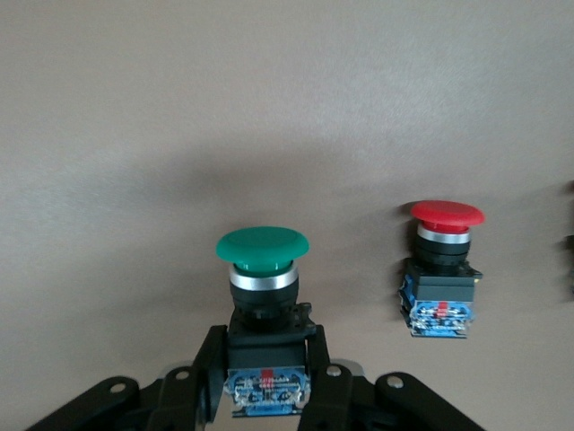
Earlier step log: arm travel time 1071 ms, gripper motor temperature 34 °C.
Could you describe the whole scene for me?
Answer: Two mushroom-style push buttons with different coloured caps, one green and one red, sit on a plain light grey-beige surface. Both have a silver ring, a black body and a clear bluish base. The black fingers of a gripper reach in from the bottom edge, on either side of the green one.
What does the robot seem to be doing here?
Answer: Picking up or placing push buttons
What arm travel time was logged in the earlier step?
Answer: 1071 ms
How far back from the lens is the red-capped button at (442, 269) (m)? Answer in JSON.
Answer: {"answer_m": 0.20}
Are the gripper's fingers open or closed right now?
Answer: Closed around an object
